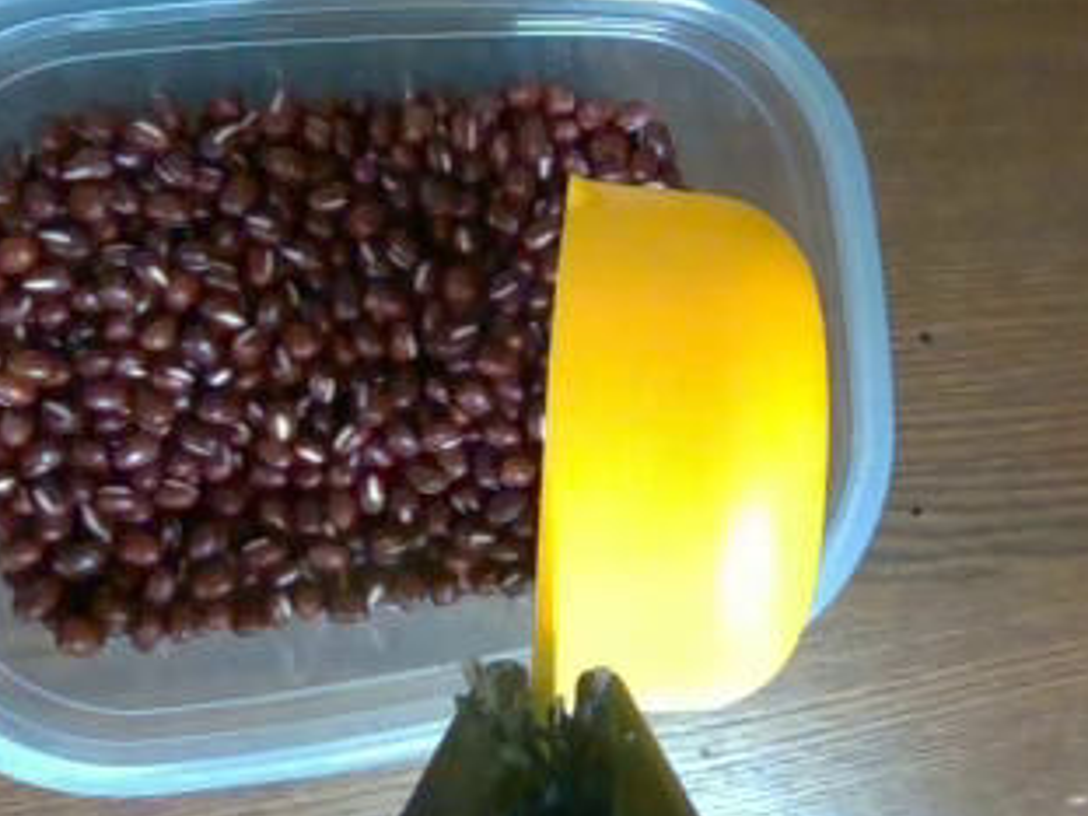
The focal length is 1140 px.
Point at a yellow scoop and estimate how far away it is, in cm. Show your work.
Position in the image: (687, 460)
Endpoints: (549, 440), (828, 458)
Span in pixels = sqrt((828 - 549)**2 + (458 - 440)**2) = 280 px
Real span ~ 2.9 cm
Depth = focal length * real span / span in pixels = 1140 * 2.9 / 280 = 11.8 cm
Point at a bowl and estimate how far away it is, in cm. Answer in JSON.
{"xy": [313, 698], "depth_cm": 17.6}
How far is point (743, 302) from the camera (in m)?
0.115
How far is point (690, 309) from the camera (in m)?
0.114
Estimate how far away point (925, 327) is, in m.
0.284
